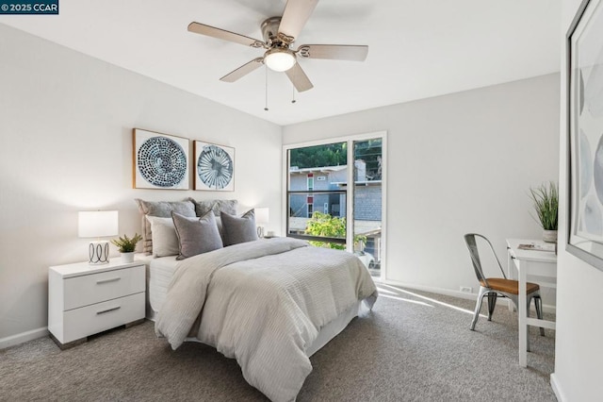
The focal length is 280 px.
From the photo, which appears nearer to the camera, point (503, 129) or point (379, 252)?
point (503, 129)

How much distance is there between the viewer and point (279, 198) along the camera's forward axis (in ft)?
16.7

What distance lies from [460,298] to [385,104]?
8.94 ft

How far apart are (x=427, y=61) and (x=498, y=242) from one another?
2.20 metres

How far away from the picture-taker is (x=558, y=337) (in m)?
1.78

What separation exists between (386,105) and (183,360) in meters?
3.83

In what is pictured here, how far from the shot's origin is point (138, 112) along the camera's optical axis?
310cm

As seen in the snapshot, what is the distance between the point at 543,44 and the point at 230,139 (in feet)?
12.0

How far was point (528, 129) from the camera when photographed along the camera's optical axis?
3125 millimetres

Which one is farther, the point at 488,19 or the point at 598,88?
the point at 488,19

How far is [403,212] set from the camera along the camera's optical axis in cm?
391

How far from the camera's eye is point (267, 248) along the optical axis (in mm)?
2660

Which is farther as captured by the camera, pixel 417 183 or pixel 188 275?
pixel 417 183

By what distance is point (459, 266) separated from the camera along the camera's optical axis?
3510 mm

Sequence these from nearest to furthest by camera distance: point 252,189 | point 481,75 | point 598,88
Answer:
point 598,88 → point 481,75 → point 252,189

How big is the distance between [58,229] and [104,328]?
0.98 meters

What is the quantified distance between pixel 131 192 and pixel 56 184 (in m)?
0.64

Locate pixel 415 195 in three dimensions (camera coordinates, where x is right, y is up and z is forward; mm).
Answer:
(1542, 70, 3820)

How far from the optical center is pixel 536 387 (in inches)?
71.7

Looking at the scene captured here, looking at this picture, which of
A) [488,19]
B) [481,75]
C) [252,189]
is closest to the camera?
[488,19]

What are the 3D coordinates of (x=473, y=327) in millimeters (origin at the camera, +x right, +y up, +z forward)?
(1590, -1172, 2602)

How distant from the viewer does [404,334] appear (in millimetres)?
2537

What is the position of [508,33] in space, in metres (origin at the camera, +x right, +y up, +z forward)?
(1.70, 1.37, 2.31)
